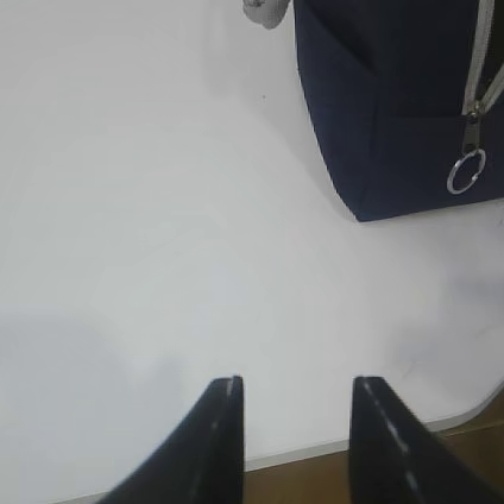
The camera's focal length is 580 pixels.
Can you tell me the distance from the gripper's fingers to the bag at [419, 86], in inches?
10.6 inches in a straight line.

State the lateral offset of the zipper at [477, 107] with respect to the gripper tips. Use inches.
Should be 4.2 inches to the right.

How far forward along the gripper's axis does the zipper at [477, 107] sit relative to the gripper's fingertips, in inches?
It's 10.1 inches.

From the camera's perspective on the wrist, up or down to point at the zipper at [477, 107]?
It's up.

